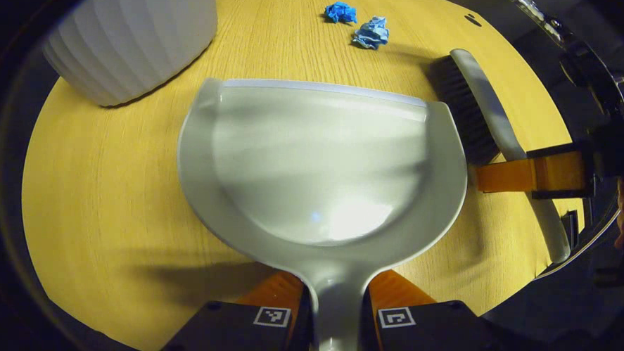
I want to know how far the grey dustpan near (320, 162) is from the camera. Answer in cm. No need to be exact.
About 16 cm.
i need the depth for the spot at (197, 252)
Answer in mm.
158 mm, roughly.
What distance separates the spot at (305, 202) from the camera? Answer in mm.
Somewhere near 155 mm.
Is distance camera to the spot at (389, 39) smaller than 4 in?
no
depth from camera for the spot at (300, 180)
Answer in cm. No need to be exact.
16 cm from the camera.
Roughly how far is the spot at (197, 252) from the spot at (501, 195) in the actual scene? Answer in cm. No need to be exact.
About 31 cm.
